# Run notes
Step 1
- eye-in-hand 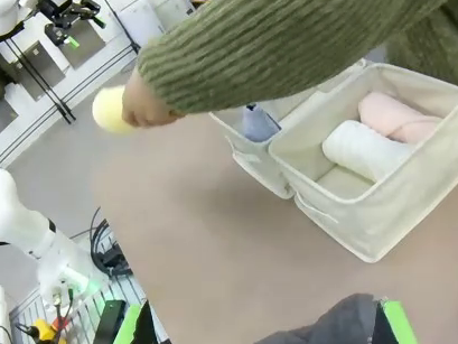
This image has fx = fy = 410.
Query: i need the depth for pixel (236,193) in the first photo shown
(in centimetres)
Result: 84.2
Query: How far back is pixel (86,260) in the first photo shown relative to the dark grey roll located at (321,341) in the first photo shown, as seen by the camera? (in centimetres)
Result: 61.9
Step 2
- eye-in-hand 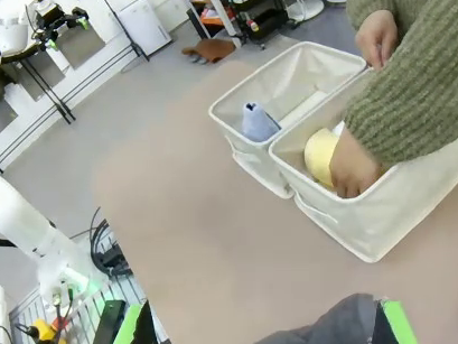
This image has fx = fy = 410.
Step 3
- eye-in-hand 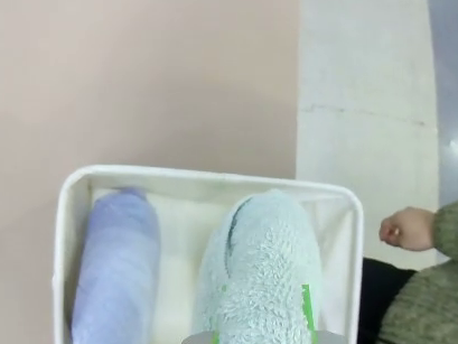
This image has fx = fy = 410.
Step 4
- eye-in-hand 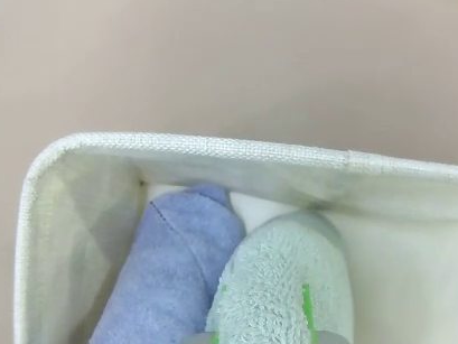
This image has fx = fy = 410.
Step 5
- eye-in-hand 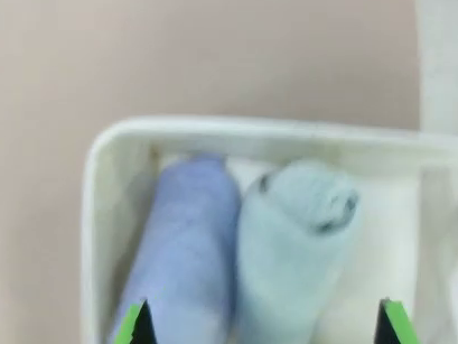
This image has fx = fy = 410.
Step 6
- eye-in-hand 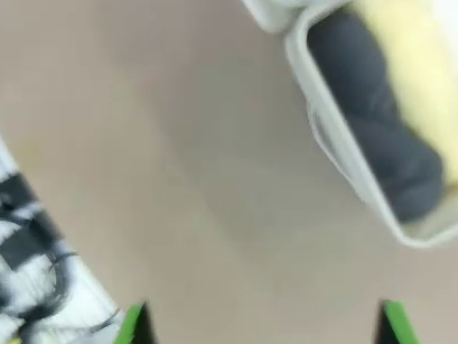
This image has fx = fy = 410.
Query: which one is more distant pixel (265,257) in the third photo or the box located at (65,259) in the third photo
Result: box located at (65,259) in the third photo
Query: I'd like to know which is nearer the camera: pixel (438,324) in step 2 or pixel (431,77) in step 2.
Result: pixel (431,77) in step 2
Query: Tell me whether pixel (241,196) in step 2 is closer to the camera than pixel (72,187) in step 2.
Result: yes
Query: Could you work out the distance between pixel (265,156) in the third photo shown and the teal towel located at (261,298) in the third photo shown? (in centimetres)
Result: 40.7
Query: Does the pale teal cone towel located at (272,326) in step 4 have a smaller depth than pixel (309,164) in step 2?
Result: yes
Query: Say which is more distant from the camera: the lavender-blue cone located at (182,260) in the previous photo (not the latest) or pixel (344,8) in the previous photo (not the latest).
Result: pixel (344,8) in the previous photo (not the latest)
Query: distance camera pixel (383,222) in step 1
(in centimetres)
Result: 54.8
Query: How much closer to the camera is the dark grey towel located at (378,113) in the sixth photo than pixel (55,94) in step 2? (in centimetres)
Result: 382.3
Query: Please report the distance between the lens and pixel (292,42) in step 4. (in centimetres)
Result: 30.3
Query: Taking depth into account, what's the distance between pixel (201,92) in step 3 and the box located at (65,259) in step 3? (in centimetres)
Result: 26.6
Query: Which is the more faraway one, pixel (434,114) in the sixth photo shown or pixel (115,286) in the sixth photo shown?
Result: pixel (115,286) in the sixth photo shown
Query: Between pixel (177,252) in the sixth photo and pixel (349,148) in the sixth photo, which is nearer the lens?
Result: pixel (349,148) in the sixth photo
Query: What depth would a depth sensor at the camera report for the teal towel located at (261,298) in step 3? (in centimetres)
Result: 10.7
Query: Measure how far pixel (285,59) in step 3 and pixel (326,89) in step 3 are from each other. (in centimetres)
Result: 104.7
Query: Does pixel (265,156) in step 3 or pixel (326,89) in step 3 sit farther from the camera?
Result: pixel (326,89) in step 3
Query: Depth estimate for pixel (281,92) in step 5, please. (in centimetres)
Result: 37.7
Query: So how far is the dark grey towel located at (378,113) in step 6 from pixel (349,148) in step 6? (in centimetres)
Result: 5.0
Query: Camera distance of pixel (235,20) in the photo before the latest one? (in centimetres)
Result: 38.3
